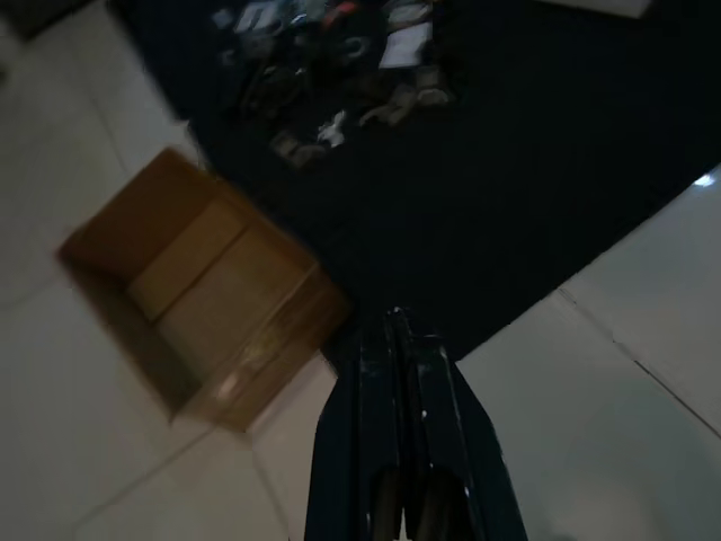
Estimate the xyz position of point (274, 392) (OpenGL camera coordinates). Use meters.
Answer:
(-0.140, -0.189, -0.738)

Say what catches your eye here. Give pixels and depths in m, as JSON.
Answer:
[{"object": "open cardboard box", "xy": [204, 283], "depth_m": 0.878}]

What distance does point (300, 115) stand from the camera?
3.259 feet

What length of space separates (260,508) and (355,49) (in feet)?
3.17

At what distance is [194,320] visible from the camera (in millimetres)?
850

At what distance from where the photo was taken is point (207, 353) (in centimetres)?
81.7

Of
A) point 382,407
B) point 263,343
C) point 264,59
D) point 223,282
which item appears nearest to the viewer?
point 382,407

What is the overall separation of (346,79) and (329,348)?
0.61 meters

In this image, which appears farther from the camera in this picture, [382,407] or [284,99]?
[284,99]

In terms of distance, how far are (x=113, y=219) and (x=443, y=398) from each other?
87.3 cm

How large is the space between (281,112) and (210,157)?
0.19m

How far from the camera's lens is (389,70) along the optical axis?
3.213ft

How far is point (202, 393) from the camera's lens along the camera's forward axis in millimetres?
609

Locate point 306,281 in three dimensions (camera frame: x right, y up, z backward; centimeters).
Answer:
(-7.3, -0.8, -62.5)

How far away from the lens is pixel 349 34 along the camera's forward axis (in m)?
1.09

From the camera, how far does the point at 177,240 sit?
3.024ft

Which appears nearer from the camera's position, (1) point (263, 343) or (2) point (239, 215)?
(1) point (263, 343)

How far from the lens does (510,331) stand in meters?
0.70
